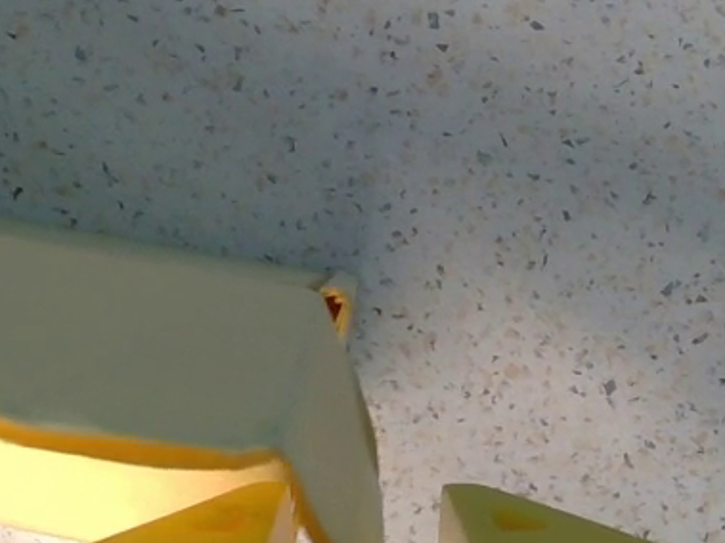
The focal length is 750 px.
how far is the surface at (x=98, y=234) from the surface at (x=211, y=234) in real life
Tell me briefly.
Somewhere around 1.2 inches.

In three-dimensional space, how far apart are the surface at (x=687, y=343) and the surface at (x=509, y=486)? Tell me briefly.
Approximately 2.5 inches.

distance from camera to the surface at (x=184, y=77)? Tell me briefly.
Depth: 8.0 inches.

6 inches: is the surface at (x=241, y=215) farther than that from the camera? True or false?
true

How far off is the surface at (x=687, y=343) from whoever took this picture? Tell me briefly.
8.2 inches from the camera.

Depth of the surface at (x=56, y=220) from the viewer? Tell me briefly.
That's 8.1 inches.

Give me the depth of the surface at (x=509, y=486). Tell me briefly.
Depth: 8.2 inches.

Give an estimate of the distance between the surface at (x=56, y=220) and the surface at (x=184, y=77). Tell me briefly.
Just about 2.1 inches.

